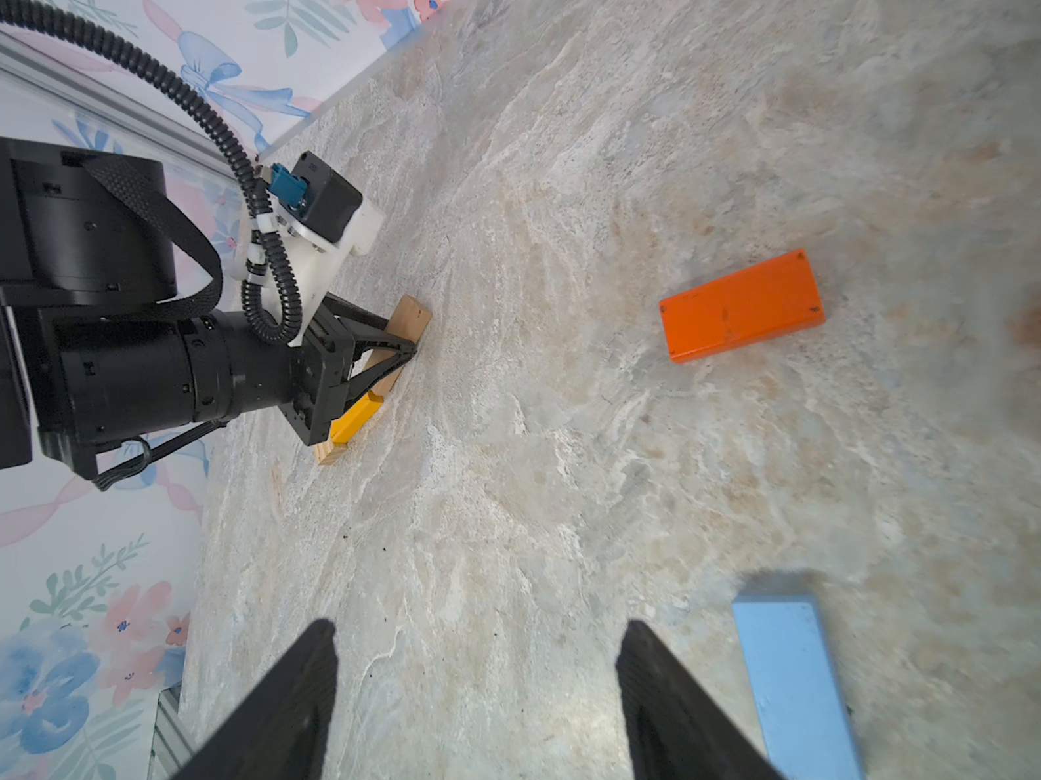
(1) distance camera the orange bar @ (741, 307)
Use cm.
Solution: 19.7
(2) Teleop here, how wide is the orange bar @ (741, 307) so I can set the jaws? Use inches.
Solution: 1.2
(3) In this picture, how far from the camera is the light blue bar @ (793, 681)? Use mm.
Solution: 168
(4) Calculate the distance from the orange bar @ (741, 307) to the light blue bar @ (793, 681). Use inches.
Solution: 5.6
